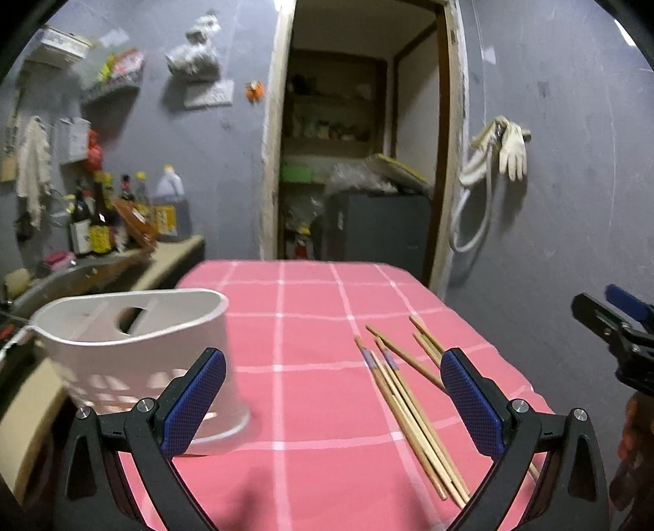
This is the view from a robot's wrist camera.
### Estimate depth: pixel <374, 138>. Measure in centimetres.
193.7 cm

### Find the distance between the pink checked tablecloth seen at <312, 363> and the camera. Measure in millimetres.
280 mm

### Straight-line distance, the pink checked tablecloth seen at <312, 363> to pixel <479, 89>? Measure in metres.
1.171 m

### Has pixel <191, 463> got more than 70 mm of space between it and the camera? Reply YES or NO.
YES

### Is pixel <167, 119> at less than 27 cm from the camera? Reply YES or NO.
NO

